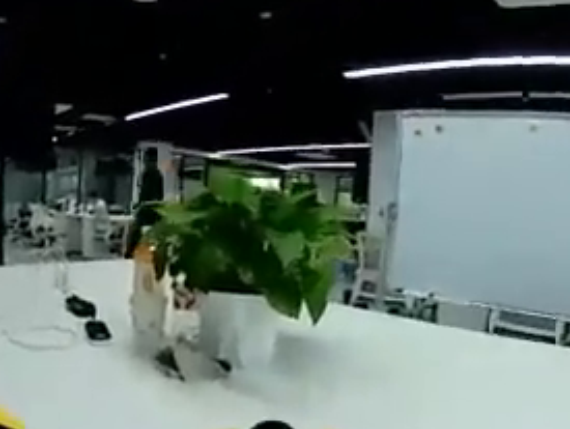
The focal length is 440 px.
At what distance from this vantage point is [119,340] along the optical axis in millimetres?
810

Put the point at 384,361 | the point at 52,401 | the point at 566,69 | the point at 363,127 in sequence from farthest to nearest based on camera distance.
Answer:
the point at 363,127
the point at 566,69
the point at 384,361
the point at 52,401

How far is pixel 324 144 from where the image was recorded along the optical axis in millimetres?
5226

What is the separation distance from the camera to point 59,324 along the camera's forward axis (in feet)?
2.861

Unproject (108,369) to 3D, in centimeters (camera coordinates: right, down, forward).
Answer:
(-29.3, 25.8, 65.5)

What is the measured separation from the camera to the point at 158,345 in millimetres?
781

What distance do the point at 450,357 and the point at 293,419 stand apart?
0.435 meters

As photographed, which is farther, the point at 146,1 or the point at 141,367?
the point at 146,1

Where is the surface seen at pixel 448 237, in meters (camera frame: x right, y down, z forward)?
(0.541, 0.070, 1.373)

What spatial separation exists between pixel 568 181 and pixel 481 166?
29.6cm

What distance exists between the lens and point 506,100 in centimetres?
447.3

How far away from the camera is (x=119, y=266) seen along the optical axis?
1.723 m

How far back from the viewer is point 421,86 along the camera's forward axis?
4837 mm

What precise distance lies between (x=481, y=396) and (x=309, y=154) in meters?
4.768

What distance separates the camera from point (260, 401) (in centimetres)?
59.6

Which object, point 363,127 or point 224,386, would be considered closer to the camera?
point 224,386

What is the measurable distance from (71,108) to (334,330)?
5.171 meters

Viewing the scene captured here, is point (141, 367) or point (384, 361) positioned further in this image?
point (384, 361)

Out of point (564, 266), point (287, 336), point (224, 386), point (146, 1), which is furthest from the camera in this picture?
point (146, 1)

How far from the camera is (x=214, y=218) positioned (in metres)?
0.709

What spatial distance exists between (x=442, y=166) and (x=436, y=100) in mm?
3825

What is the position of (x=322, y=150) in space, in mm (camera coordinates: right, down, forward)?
(455, -778, 5248)

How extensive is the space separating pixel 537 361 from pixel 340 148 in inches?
179.74
